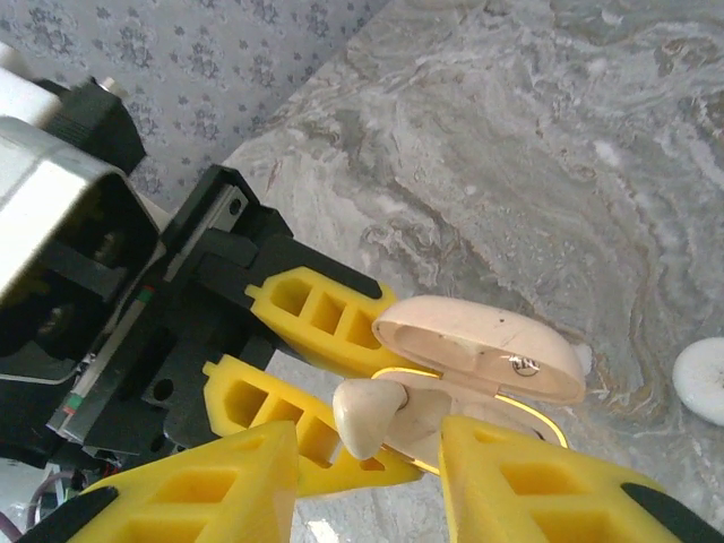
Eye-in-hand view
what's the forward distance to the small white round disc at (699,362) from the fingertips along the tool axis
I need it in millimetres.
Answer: 131 millimeters.
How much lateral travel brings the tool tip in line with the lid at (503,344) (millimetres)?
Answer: 30 millimeters to the right.
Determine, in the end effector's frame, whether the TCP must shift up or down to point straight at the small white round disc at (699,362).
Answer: Down.
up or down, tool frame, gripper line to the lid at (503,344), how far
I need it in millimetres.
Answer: 16 millimeters up.
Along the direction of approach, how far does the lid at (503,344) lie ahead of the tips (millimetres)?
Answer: 12 millimeters.
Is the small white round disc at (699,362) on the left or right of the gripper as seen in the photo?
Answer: Right.
